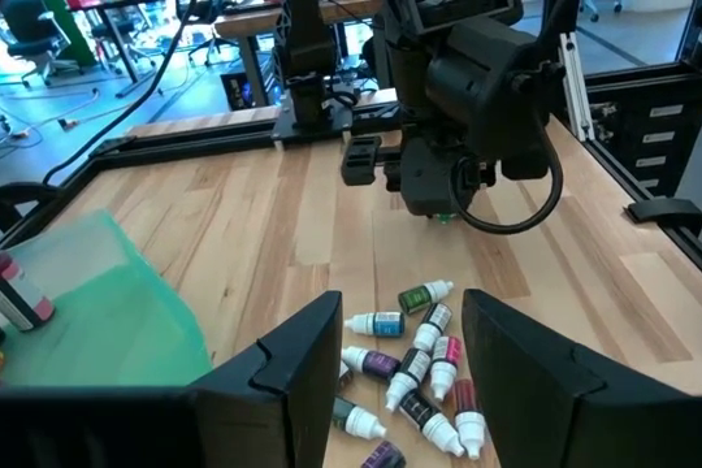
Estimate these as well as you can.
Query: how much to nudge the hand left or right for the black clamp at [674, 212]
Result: 28.1 centimeters to the right.
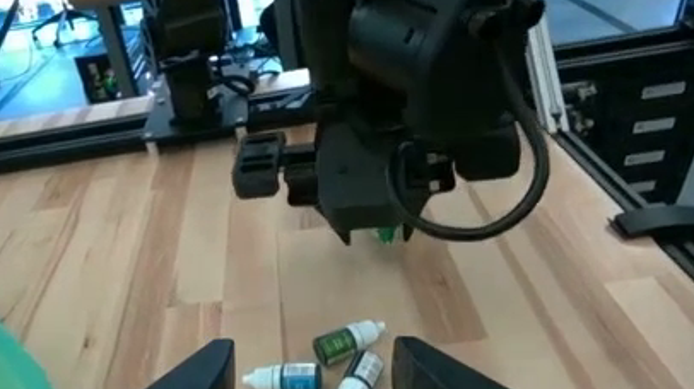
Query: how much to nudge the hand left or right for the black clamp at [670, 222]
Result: 28.0 centimeters to the right.
